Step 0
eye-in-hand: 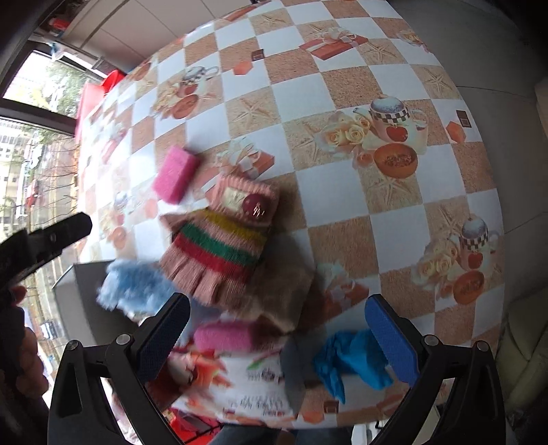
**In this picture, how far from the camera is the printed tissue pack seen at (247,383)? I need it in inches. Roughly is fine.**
Roughly 7 in.

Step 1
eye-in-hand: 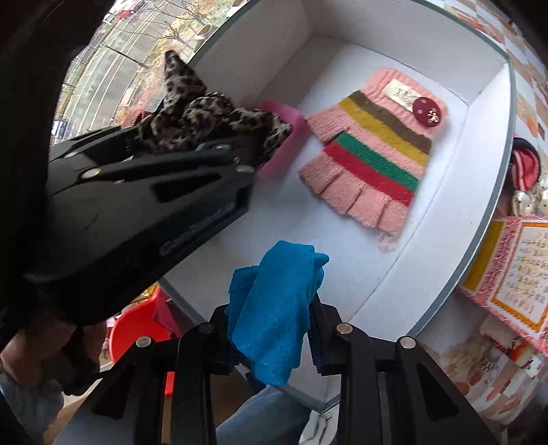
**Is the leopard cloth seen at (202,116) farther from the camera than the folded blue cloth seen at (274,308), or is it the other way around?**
The leopard cloth.

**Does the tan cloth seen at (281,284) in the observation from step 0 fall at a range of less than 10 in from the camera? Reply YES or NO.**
YES.

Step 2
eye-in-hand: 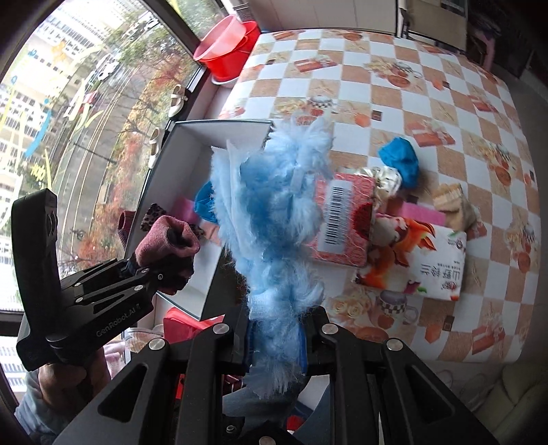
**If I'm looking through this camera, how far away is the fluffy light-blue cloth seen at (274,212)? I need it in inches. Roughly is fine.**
Roughly 3 in.

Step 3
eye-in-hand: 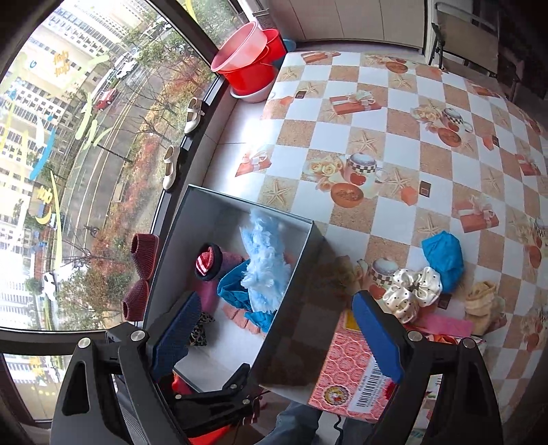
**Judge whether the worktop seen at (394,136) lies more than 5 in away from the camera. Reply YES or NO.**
YES.

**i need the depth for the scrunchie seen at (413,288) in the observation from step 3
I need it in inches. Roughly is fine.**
Roughly 9 in.

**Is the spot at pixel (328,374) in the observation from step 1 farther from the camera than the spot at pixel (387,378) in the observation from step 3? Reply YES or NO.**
NO.

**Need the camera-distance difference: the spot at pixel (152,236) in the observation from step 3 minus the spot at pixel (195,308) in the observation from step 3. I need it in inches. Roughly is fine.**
Roughly 32 in.

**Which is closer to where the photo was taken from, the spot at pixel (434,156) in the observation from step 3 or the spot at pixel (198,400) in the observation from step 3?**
The spot at pixel (198,400) in the observation from step 3.

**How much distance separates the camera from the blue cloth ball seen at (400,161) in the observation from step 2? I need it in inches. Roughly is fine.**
Roughly 10 in.

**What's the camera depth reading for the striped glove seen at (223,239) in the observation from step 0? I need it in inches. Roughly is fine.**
Roughly 7 in.

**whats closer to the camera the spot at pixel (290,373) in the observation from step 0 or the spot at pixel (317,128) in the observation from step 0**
The spot at pixel (290,373) in the observation from step 0.

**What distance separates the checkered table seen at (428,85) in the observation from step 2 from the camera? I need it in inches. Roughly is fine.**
Roughly 11 in.

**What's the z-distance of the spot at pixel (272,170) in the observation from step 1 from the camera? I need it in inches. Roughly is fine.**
Roughly 7 in.

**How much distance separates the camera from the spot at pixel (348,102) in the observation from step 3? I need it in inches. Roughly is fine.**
Roughly 13 in.

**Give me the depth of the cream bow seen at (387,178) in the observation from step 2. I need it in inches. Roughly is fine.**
Roughly 10 in.

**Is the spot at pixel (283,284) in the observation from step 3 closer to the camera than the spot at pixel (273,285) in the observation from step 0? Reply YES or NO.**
NO.

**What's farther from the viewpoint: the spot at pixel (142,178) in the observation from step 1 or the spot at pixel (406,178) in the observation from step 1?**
The spot at pixel (406,178) in the observation from step 1.

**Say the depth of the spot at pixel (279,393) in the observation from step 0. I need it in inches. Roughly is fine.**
Roughly 6 in.

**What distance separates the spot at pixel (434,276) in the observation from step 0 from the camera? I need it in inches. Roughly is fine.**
Roughly 7 in.

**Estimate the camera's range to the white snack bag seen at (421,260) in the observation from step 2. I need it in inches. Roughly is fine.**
Roughly 8 in.

